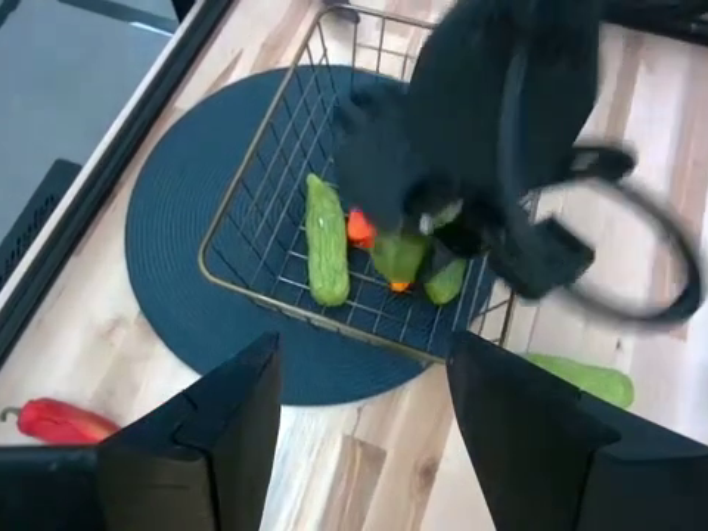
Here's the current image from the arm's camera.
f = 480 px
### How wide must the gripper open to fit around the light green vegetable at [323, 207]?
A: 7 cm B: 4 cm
B

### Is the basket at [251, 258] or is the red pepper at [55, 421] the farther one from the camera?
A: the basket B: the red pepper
A

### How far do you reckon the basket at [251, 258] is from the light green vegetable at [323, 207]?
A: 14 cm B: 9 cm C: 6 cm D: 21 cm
B

